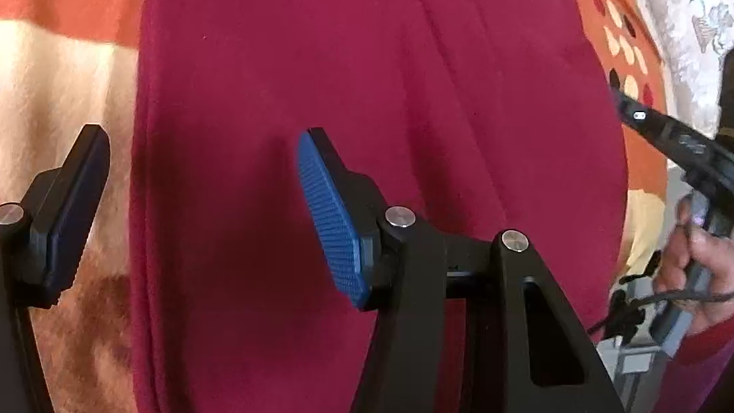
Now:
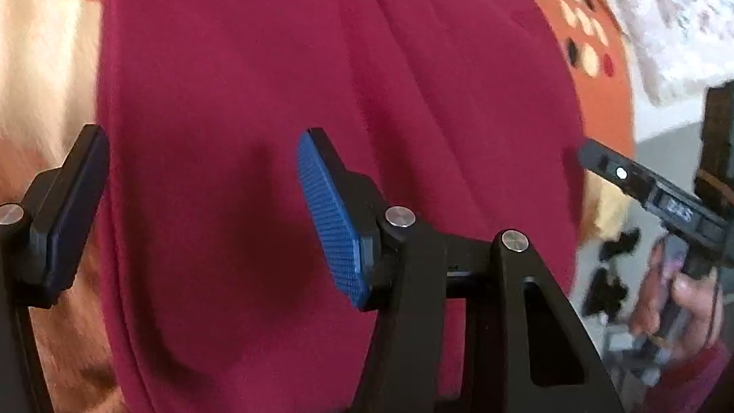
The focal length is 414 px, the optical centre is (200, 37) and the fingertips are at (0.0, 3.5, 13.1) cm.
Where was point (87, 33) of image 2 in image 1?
[121, 86]
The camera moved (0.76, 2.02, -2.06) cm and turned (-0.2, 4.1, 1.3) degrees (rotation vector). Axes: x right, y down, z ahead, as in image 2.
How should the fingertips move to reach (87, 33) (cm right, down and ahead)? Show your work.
Match in image 1: (121, 86)
Lens distortion: small
Corrected for the turn = (121, 86) rotated by (0.2, -4.1, -1.3) degrees = (91, 87)
Disparity in y = 87 - 33 = 54 px
Pixels from centre = 87 - 37 = 50 px
Depth = (focal length * move down - pixels from centre * move ahead) / disparity = (414 * 2.02 - 50 * (-2.06)) / 54 = (836.28 - (-103)) / 54 = 939.28 / 54 = 17.4 cm
Right of the camera ≈ -4.9 cm
Down from the camera ≈ -0.2 cm
From the fingertips = (right, down, depth) - fingertips = (-4.9, -0.2, 17.4) - (0.0, 3.5, 13.1) = (-4.9, -3.7, 4.3) cm
Between the fingers? no
